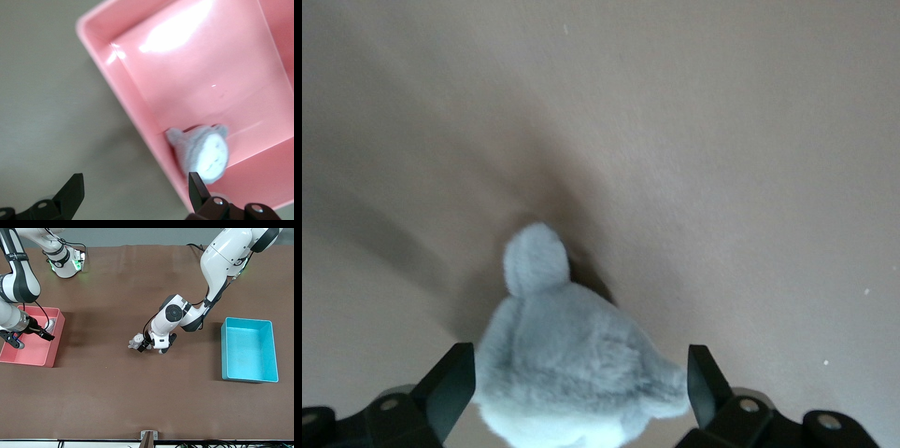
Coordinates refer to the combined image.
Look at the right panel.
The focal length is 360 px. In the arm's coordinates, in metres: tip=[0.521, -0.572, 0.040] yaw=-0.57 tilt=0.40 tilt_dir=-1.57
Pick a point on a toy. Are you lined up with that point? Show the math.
Toy: pixel (574, 365)
Spot straight below the gripper: (581, 364)
Error right in the image ≈ -0.004 m
Error up in the image ≈ 0.013 m
Image right, in the arm's axes = (cos(yaw), sin(yaw)) = (cos(-0.57), sin(-0.57)) = (0.842, -0.540)
Image up, in the arm's axes = (-sin(yaw), cos(yaw)) = (0.540, 0.842)
Move = error right × image right + error up × image up = -0.004 × (0.842, -0.540) + 0.013 × (0.540, 0.842) = (0.004, 0.013) m
Target = tip + move = (0.521, -0.572) + (0.004, 0.013) = (0.525, -0.559) m
Length of the move = √(0.004² + 0.013²) = 0.014 m
Lined up (within 0.02 m)? 0.014 < 0.02, so yes
